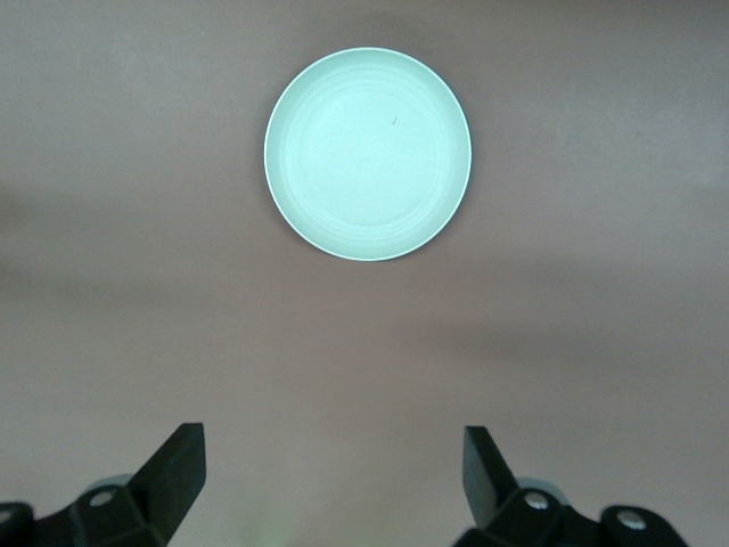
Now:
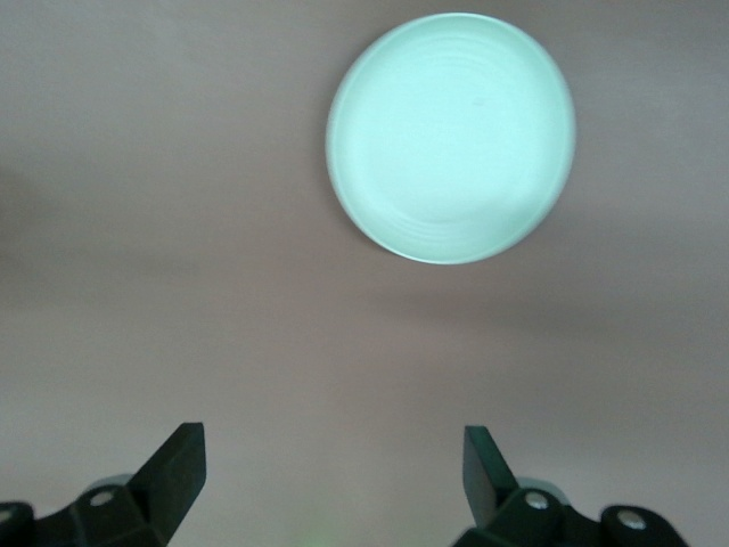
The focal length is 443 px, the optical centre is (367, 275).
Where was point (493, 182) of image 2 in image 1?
[412, 191]
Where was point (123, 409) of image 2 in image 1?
[86, 399]
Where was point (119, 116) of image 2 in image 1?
[89, 134]
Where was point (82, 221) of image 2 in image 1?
[55, 224]
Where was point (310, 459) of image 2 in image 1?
[259, 450]
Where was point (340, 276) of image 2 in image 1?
[281, 274]
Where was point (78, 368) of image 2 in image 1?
[46, 360]
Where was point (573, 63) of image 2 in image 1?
[474, 89]
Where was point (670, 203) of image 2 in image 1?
[570, 209]
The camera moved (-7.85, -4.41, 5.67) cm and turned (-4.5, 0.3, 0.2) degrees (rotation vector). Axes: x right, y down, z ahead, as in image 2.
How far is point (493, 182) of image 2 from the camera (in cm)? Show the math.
Same point in image 1: (412, 191)
Lens distortion: small
Corrected for the turn = (412, 191) rotated by (4.5, -0.3, -0.2) degrees = (410, 154)
Parallax in x = 410 - 493 = -83 px
Pixels from centre = 410 - 367 = 43 px
Depth = (focal length × move right - pixels from centre × move ahead) / parallax = (443 × (-7.85) - 43 × 5.67) / (-83) = (-3477.55 - 243.81) / (-83) = -3721.36 / (-83) = 44.8 cm
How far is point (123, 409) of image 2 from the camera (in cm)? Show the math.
Same point in image 1: (86, 399)
Lens distortion: small
Corrected for the turn = (86, 399) rotated by (4.5, -0.3, -0.2) degrees = (88, 364)
Parallax in y = 364 - 409 = -45 px
Pixels from centre = 364 - 275 = 89 px
Depth = (focal length × move down - pixels from centre × move ahead) / parallax = (443 × (-4.41) - 89 × 5.67) / (-45) = (-1953.63 - 504.63) / (-45) = -2458.26 / (-45) = 54.6 cm
